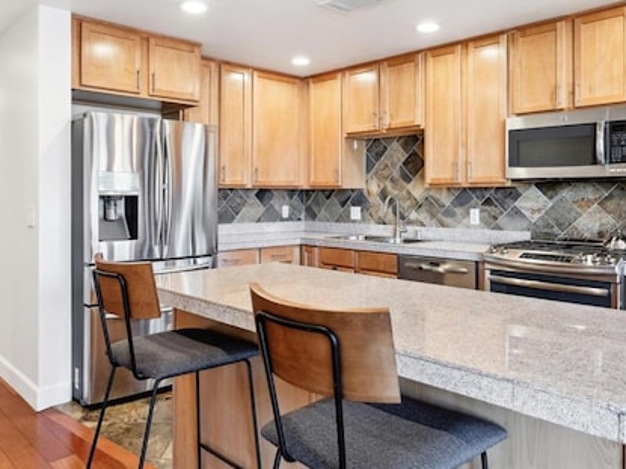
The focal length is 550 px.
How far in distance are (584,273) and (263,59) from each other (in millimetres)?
2868

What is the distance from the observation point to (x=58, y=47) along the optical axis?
10.5 ft

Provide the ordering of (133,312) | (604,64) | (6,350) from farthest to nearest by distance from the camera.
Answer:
(6,350), (604,64), (133,312)

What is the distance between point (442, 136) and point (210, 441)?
273 cm

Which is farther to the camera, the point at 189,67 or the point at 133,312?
the point at 189,67

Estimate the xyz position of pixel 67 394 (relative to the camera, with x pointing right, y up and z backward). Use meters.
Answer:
(-1.50, -0.97, -3.36)

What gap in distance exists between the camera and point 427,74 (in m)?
4.09

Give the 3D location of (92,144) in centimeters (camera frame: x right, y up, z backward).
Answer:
(-130, 53, -319)

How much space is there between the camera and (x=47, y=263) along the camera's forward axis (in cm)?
324

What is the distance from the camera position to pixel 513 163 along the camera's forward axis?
142 inches

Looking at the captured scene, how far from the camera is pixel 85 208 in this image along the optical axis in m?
3.21

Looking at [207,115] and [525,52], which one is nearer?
[525,52]

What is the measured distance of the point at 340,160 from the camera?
15.7 ft

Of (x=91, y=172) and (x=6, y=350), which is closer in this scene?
(x=91, y=172)

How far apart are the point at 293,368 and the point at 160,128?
2.70m

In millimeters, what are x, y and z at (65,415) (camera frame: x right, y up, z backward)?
(-1421, -1036, -3179)

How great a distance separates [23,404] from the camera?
3.34 meters

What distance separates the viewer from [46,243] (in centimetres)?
323

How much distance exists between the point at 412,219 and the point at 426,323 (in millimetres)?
3251

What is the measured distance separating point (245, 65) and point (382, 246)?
194 cm

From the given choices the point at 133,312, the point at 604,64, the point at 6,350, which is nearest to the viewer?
the point at 133,312

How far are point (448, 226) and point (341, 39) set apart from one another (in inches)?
65.9

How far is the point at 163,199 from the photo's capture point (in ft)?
11.6
